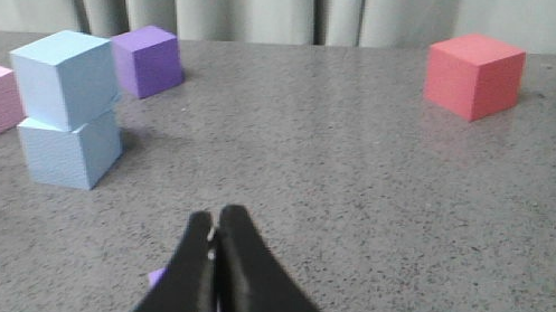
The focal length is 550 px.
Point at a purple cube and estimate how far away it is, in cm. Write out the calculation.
Position in the image: (145, 54)
Endpoints: (141, 28), (153, 94)
Span in the image = √((153 - 141)² + (94 - 28)²) = 67 px
True span ≈ 8.0 cm
Distance from the camera = focal length · true span / span in the image = 550 · 8.0 / 67 = 65.7 cm
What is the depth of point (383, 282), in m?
0.368
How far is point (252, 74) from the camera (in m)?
0.670
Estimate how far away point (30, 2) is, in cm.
85.2
